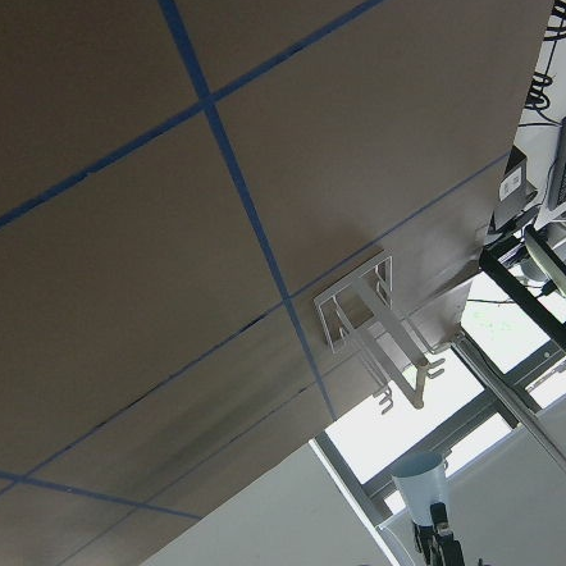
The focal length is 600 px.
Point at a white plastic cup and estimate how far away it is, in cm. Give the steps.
Location: (419, 473)
Endpoints: (399, 491), (446, 486)
Size in pixels = √((446 - 399)² + (491 - 486)²) = 47 px
Actual size ≈ 7.0 cm
Depth = focal length · actual size / size in pixels = 600 · 7.0 / 47 = 89.4 cm
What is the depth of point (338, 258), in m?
0.805
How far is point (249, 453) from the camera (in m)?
1.262
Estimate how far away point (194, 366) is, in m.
0.788
